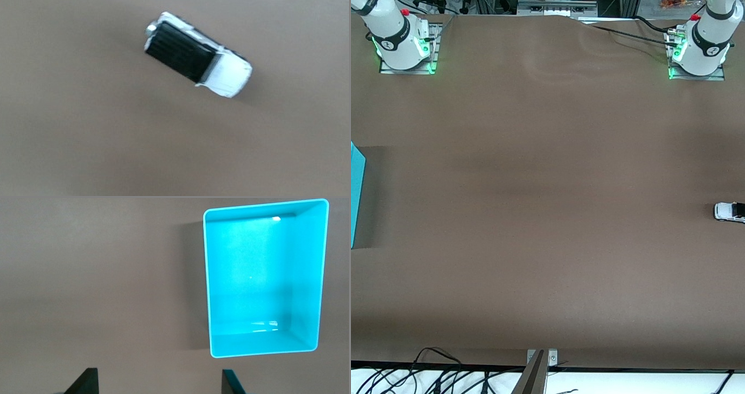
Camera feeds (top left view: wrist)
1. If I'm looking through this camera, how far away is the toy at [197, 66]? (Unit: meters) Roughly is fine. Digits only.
0.39
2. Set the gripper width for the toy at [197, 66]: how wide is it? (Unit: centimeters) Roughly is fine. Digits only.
5
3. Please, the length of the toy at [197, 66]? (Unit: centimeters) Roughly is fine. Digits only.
13
